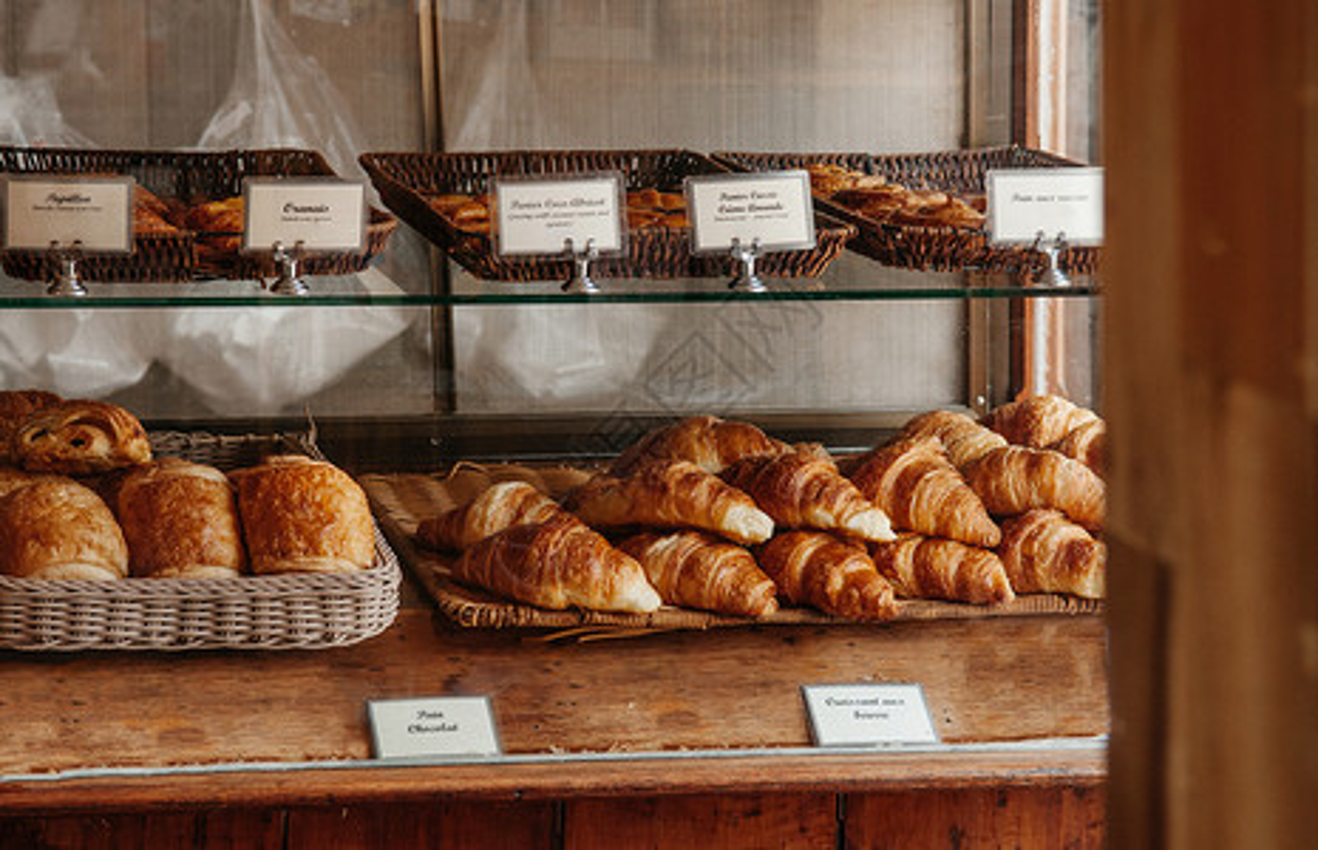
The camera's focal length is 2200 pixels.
Query: Along the viewing direction, how far away is the croissant seen at (556, 568), in meters? Answer in JSON.
Result: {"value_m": 1.6}
Query: i need the depth for the chocolate filled pastry seen at (304, 517)
Report lengths in meters. Answer in JSON.
Result: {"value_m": 1.6}
Query: Give me the range from the camera to the baked pastry seen at (670, 502). Report lengths in meters. Answer in JSON.
Result: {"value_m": 1.6}
Query: How far do you reckon the croissant seen at (556, 568) is from the pile of croissants seen at (803, 522), in meters? Answer in JSON.
Result: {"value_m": 0.2}
Query: From where this photo was taken, how far away is pixel (1237, 480), in meters? Answer in JSON.
Result: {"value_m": 0.7}
Query: 1 m: is the pile of croissants seen at (803, 522) farther than that from the camera? Answer in JSON.
Result: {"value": true}
Query: What distance is pixel (199, 106) from the camera at, in meters? Answer in JSON.
Result: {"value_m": 2.1}
